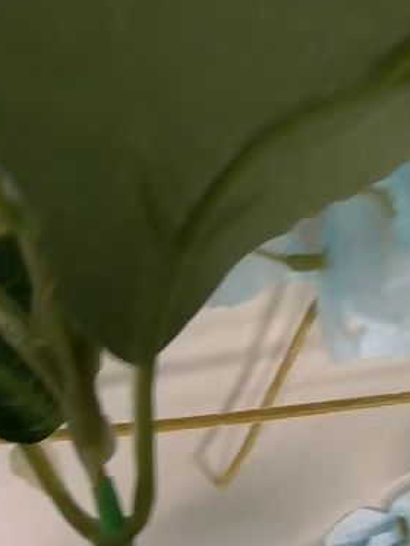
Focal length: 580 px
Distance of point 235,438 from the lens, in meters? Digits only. 0.189
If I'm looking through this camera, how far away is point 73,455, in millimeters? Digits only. 178
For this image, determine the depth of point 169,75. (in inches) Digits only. 4.1
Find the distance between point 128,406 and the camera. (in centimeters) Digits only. 16.7
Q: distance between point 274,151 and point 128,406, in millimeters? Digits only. 89
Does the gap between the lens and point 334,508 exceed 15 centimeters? Yes
